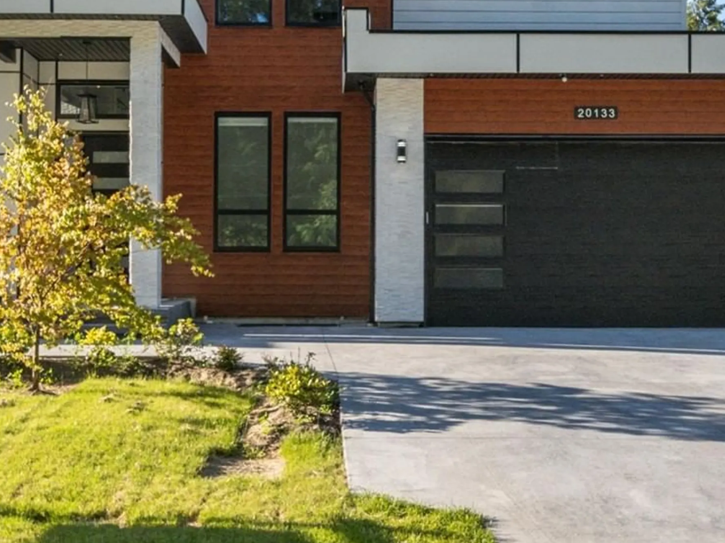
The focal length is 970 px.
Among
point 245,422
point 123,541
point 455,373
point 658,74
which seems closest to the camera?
point 123,541

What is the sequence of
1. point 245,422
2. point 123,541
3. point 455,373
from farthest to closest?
point 455,373, point 245,422, point 123,541

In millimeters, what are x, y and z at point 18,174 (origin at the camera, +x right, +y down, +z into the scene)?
(-3411, -958, 9340)

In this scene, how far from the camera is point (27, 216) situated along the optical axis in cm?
922

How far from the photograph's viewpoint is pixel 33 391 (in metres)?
9.02

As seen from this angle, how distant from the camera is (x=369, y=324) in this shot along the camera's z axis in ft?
51.5

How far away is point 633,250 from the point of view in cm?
1595

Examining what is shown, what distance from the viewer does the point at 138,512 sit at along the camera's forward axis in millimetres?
5709

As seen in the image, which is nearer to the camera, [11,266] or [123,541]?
[123,541]

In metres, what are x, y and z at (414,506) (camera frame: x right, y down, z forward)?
(0.30, 1.40, 5.89)

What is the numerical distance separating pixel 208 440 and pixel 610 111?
10.5 metres

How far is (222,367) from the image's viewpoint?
10.0 meters

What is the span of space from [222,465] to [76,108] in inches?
452

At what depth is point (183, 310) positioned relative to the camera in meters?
14.7

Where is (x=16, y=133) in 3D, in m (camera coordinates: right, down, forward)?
(-3.69, -1.47, 10.05)

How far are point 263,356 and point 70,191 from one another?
3.18 metres

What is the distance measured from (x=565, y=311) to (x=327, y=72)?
5.46 meters

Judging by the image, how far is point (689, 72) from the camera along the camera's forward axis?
50.2ft

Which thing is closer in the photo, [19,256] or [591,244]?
[19,256]

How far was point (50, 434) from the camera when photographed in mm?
7263

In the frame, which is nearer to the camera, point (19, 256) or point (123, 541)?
point (123, 541)

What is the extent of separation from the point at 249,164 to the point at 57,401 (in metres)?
7.99

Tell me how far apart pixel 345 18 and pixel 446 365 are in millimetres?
6246
